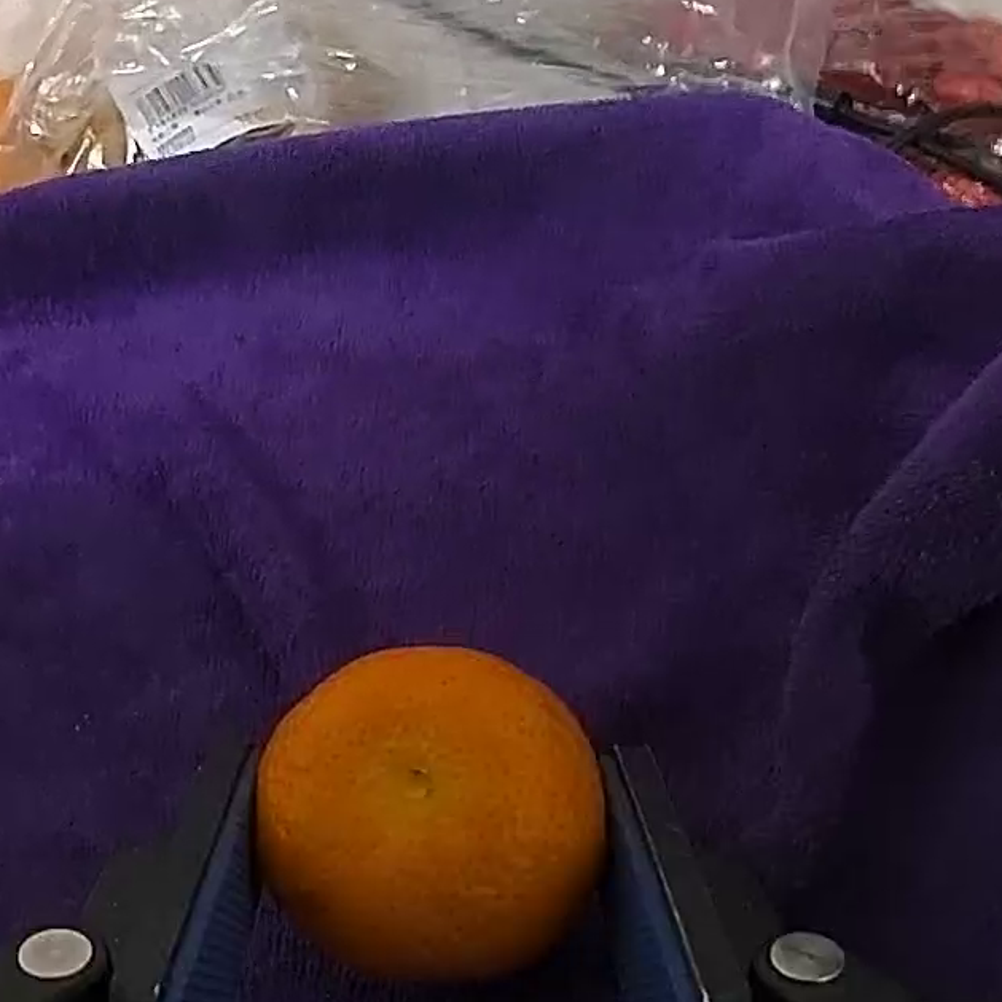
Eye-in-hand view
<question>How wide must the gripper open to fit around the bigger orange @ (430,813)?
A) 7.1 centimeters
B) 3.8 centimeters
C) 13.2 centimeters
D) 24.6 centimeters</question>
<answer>B</answer>
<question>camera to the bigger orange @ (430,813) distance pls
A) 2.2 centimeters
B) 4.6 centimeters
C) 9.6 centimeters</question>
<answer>C</answer>
